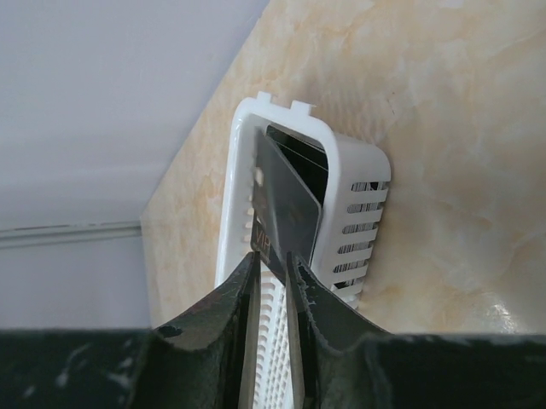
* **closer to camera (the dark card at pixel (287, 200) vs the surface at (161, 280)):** The dark card at pixel (287, 200)
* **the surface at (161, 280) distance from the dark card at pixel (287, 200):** 51 cm
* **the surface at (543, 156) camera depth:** 11 cm
